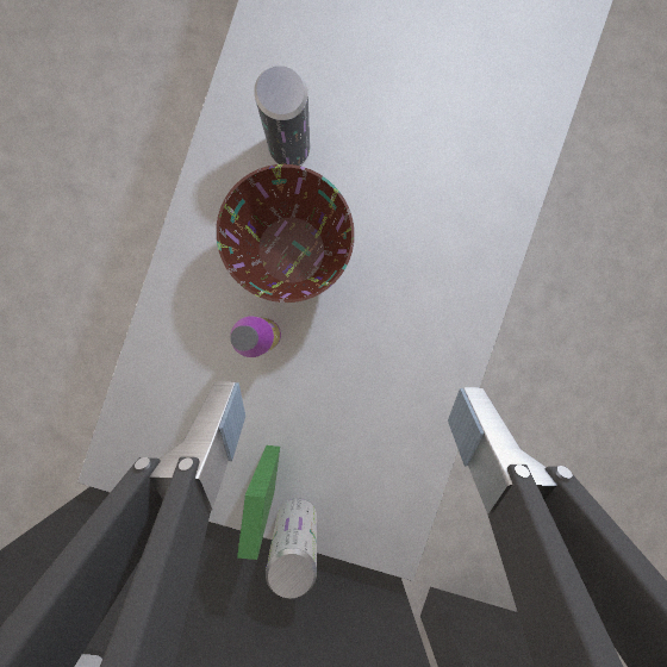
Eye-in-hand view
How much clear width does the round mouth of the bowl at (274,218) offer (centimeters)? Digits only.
17.5
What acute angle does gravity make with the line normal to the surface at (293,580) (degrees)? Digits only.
0
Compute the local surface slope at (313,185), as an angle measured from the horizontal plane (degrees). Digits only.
74
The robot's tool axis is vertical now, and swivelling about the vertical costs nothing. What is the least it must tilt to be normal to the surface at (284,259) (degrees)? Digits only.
0
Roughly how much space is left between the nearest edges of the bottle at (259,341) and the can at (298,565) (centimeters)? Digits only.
24.8
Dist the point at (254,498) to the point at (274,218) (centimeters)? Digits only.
39.8
